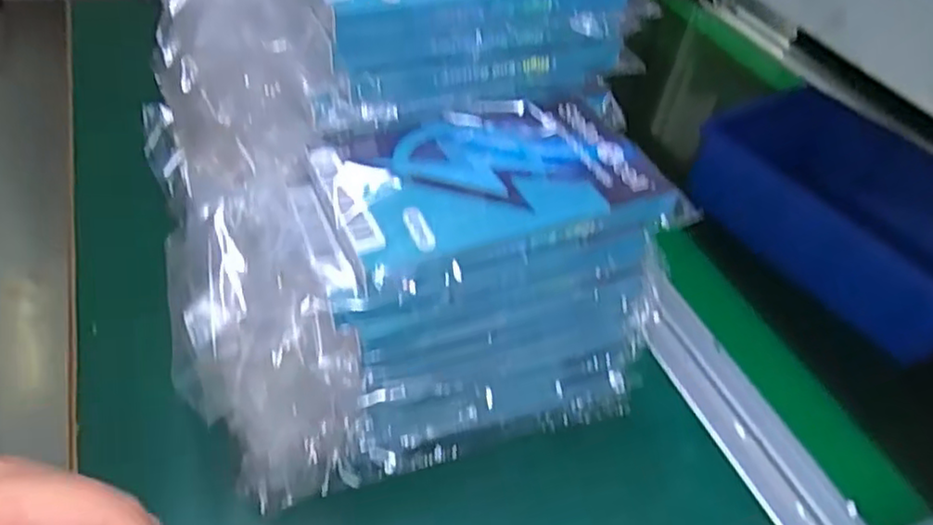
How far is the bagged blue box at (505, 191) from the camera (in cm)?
27.5
